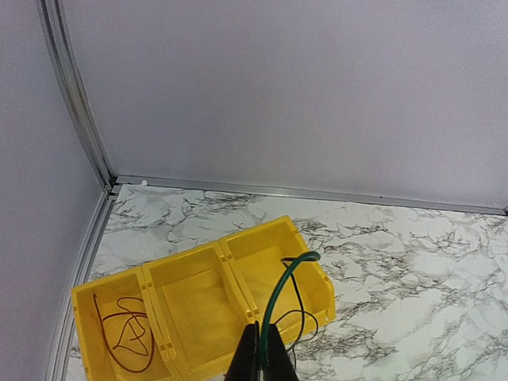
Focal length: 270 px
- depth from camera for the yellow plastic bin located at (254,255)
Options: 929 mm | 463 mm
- 463 mm
